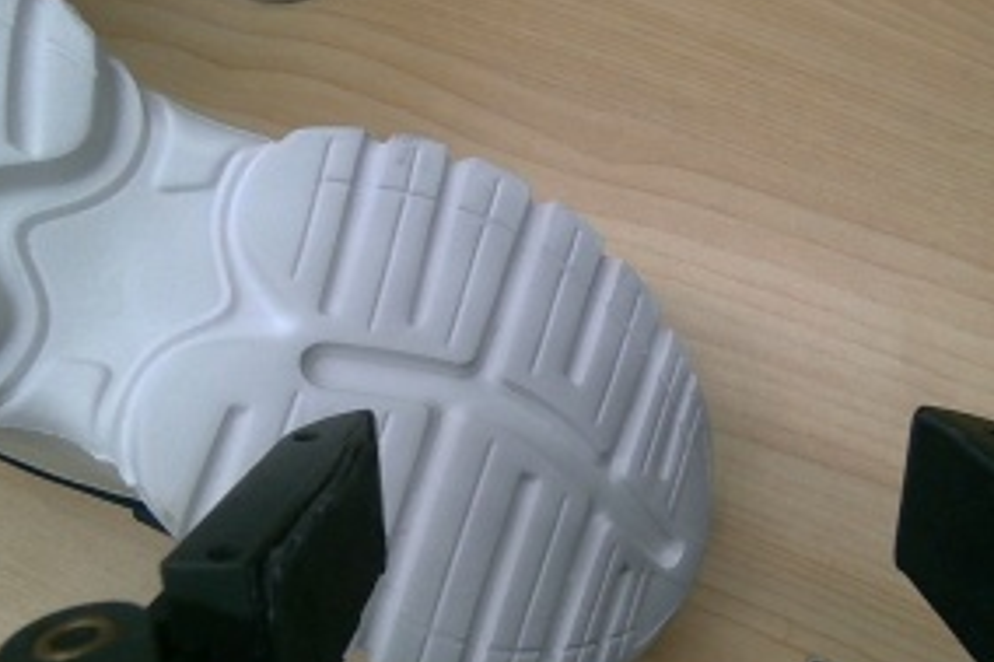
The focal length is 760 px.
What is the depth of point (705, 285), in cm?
22.4
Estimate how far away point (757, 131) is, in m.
0.239
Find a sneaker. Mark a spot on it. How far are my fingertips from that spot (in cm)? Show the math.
Where the fingertips would meet: at (636, 443), depth ≈ 11.2 cm
Sneaker: at (141, 285), depth ≈ 13.5 cm
Forward = object depth − fingertip depth = 13.5 − 11.2 = 2.3 cm
Right of the fingertips ≈ -8.6 cm
Down from the fingertips ≈ -2.7 cm
Straight-line distance = √(forward² + right² + down²) = √(2.3² + (-8.6)² + (-2.7)²) = 9.3 cm
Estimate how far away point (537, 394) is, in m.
0.152
